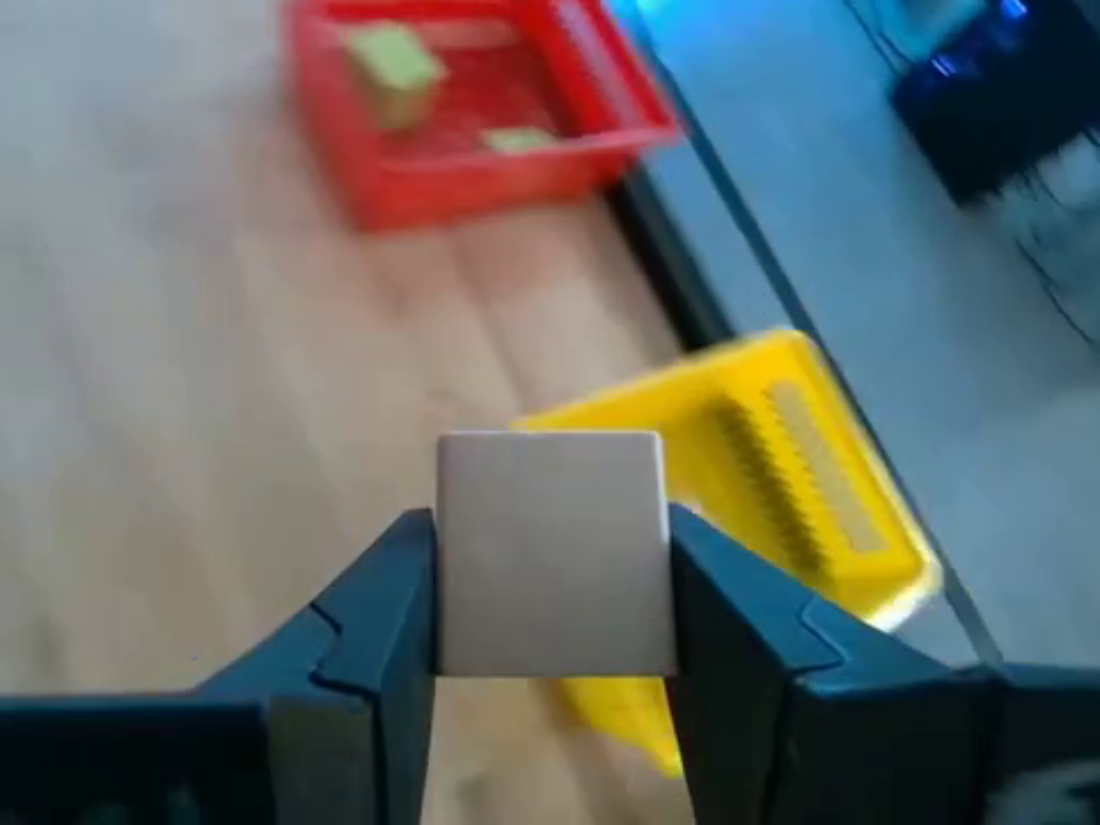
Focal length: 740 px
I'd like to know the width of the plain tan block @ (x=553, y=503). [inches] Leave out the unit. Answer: 1
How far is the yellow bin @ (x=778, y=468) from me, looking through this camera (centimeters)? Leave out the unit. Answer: 32
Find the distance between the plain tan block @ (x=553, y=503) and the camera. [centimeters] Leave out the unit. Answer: 9
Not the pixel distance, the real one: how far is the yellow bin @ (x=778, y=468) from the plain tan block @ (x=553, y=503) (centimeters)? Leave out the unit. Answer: 26
